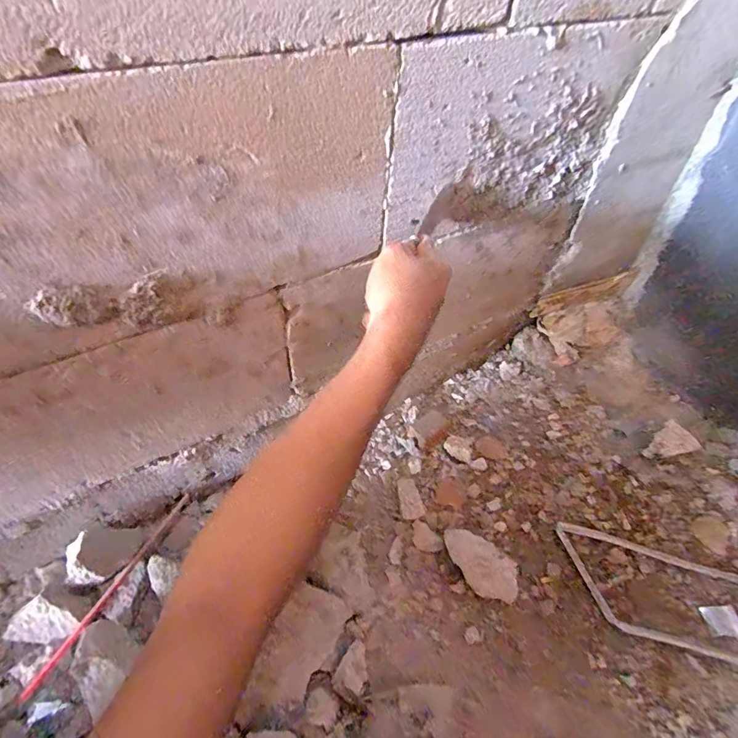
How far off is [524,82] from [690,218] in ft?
1.511

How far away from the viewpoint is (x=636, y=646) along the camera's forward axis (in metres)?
0.568

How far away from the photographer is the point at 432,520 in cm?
66.0

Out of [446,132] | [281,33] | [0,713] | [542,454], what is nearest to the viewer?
[281,33]

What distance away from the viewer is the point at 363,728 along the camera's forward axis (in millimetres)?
481

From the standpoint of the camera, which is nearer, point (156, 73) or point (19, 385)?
point (156, 73)

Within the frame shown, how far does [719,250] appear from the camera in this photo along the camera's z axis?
70.9 cm

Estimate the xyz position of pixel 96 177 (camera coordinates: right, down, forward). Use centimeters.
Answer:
(-18.2, -12.8, 28.8)

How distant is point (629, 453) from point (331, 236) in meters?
0.651

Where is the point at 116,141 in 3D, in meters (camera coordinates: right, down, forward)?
(-0.165, -0.149, 0.281)

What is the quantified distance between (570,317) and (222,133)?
70.1cm

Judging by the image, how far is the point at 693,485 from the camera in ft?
2.342

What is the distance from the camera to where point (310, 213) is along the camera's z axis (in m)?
0.401

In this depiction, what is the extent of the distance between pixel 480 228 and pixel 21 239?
18.28 inches

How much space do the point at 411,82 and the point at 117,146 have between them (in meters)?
0.237

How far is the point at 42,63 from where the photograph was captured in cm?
24.2

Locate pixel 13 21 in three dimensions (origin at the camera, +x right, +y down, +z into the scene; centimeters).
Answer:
(-18.5, -18.1, 22.4)

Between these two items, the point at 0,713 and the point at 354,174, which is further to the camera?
the point at 0,713

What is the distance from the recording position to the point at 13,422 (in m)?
0.381

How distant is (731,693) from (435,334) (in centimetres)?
59.4

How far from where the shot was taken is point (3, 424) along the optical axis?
378 millimetres

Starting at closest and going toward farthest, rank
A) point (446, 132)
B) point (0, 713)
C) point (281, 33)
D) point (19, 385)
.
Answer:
point (281, 33) < point (19, 385) < point (446, 132) < point (0, 713)

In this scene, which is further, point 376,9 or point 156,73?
point 376,9
